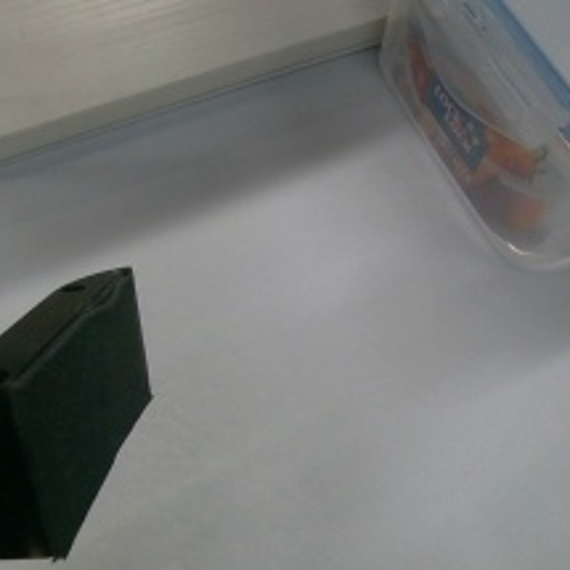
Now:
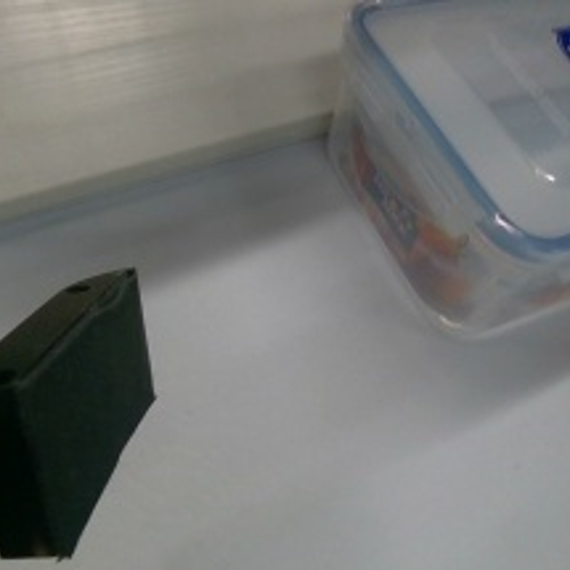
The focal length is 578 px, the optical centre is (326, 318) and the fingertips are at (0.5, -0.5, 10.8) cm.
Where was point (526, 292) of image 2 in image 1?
out of view
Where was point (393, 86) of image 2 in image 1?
out of view
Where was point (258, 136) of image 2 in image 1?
[303, 49]
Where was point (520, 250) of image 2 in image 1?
out of view
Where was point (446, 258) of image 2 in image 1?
[519, 176]
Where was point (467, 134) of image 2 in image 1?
[550, 25]
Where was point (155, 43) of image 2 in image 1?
out of view
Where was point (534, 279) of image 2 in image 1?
out of view
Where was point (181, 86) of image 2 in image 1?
out of view
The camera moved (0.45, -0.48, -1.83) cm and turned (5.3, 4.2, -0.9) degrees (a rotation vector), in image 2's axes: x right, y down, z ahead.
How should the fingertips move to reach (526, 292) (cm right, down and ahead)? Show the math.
In image 1: out of view, so can't triangulate
Depth ~ 19.2 cm
Right of the camera = (x - centre x) * depth / focal length = (526 - 326) * 19.2 / 578 = 6.6 cm
Down from the camera = (y - centre y) * depth / focal length = (292 - 318) * 19.2 / 578 = -0.9 cm
From the fingertips = (right, down, depth) - fingertips = (6.6, -0.9, 19.2) - (0.5, -0.5, 10.8) = (6.1, -0.4, 8.4) cm
Between the fingers? no
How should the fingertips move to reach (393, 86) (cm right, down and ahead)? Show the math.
In image 1: out of view, so can't triangulate
Depth ~ 18.7 cm
Right of the camera = (x - centre x) * depth / focal length = (393 - 326) * 18.7 / 578 = 2.2 cm
Down from the camera = (y - centre y) * depth / focal length = (86 - 318) * 18.7 / 578 = -7.5 cm
From the fingertips = (right, down, depth) - fingertips = (2.2, -7.5, 18.7) - (0.5, -0.5, 10.8) = (1.7, -7.0, 7.9) cm
Between the fingers? no
